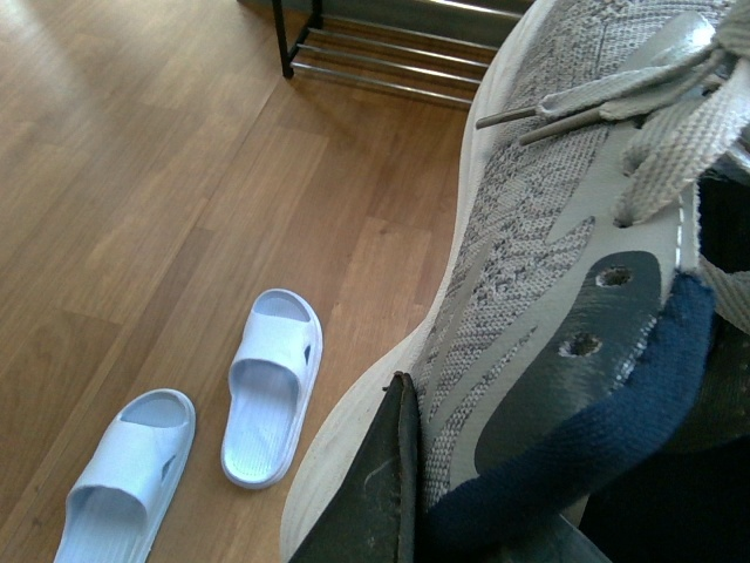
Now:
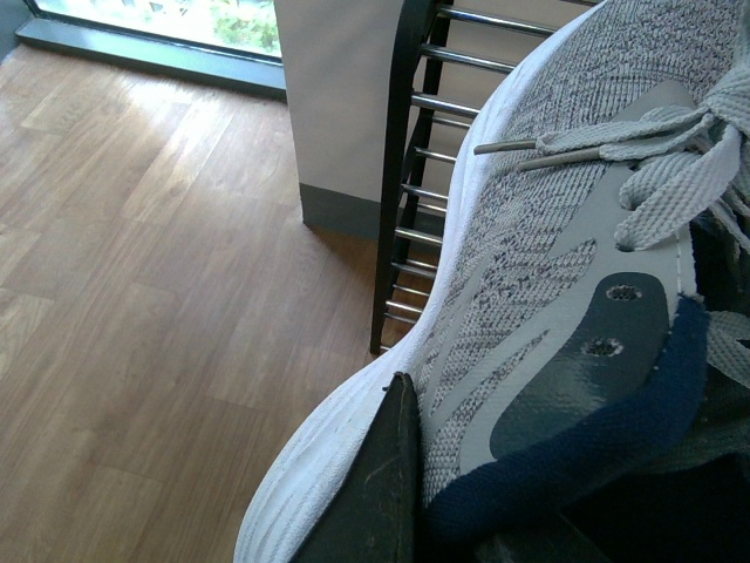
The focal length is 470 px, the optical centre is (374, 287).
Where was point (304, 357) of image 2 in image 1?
hidden
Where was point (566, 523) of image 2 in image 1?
on the gripper
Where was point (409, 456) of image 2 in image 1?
on the gripper
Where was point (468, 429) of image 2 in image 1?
on the gripper
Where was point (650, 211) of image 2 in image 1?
moved
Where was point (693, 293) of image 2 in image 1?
on the gripper
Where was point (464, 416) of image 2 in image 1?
on the gripper
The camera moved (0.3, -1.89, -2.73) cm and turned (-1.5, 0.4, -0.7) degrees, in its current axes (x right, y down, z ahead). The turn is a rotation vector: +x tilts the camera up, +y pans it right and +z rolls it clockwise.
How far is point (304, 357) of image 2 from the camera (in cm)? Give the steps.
Match in image 1: hidden, so can't triangulate
Estimated depth ≈ 72.0 cm
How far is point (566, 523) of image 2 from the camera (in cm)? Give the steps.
Match in image 1: it moves with the camera, so can't triangulate
Estimated depth ≈ 6.1 cm
